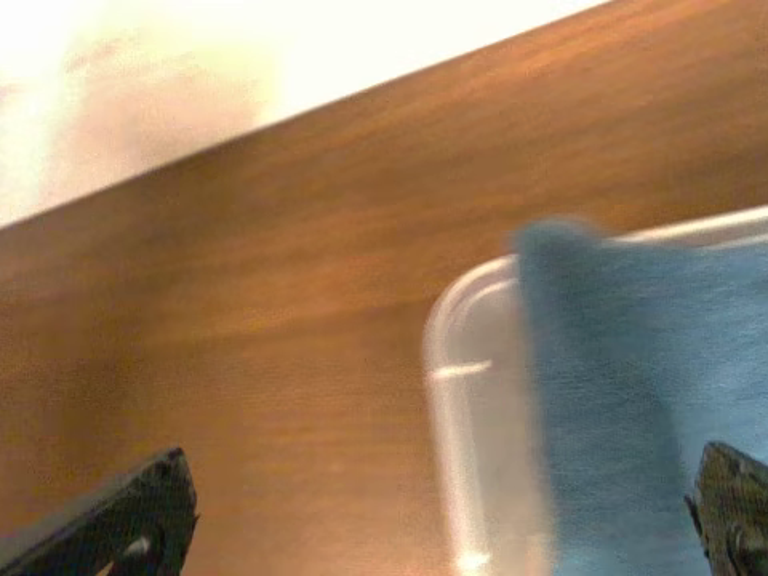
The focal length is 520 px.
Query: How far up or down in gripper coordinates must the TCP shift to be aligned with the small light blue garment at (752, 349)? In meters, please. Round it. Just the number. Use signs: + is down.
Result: 0.05
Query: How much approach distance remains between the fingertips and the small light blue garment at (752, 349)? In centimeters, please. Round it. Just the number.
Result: 12
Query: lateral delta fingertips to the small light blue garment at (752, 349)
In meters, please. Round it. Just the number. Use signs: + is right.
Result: 0.13
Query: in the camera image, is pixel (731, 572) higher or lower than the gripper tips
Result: lower
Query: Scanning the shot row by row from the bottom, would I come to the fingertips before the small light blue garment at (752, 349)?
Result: yes
